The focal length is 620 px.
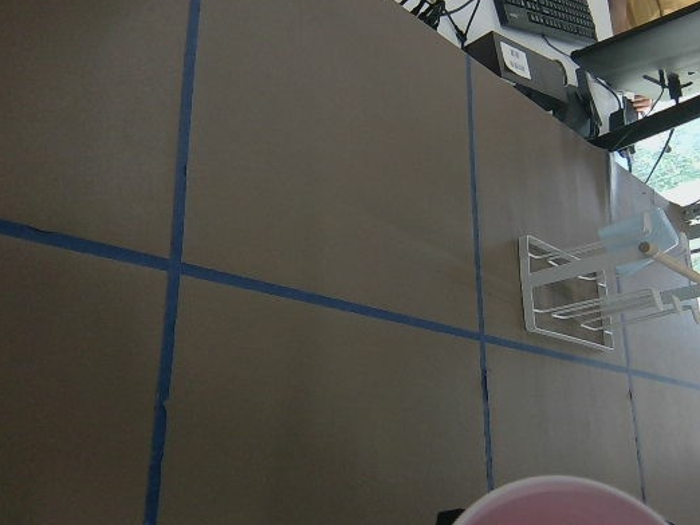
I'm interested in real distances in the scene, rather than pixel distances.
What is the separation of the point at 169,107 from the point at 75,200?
11.7 cm

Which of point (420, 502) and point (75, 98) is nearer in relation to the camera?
point (75, 98)

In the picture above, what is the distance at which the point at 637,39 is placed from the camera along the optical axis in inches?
38.43

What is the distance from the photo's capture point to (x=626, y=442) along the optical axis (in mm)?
927

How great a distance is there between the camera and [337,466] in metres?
0.540

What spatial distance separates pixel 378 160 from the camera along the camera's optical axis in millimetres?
678

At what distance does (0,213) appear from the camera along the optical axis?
40.6cm

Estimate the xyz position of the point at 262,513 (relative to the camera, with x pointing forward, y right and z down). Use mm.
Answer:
(479, -68, 194)

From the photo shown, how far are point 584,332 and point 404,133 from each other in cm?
42.7

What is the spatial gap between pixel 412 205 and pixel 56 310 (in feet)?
1.299

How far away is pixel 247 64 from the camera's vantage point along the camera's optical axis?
0.579m

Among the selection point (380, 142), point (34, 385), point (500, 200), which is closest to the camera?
point (34, 385)

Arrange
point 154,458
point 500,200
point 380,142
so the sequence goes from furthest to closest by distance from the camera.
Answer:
point 500,200, point 380,142, point 154,458

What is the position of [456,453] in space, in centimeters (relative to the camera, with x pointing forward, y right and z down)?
(65.1, 11.3, 20.3)

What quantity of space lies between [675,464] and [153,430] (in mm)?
940

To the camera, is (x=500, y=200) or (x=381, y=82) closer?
(x=381, y=82)

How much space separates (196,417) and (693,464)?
3.287 ft

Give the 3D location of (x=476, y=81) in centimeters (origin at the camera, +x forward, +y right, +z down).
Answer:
(86.1, 17.5, -25.0)

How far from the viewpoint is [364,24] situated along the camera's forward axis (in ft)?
2.345

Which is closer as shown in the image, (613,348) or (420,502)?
(420,502)

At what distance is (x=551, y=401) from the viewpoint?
31.72 inches

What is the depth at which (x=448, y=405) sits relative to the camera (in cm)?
66.1

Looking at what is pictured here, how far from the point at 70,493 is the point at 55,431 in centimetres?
4.0
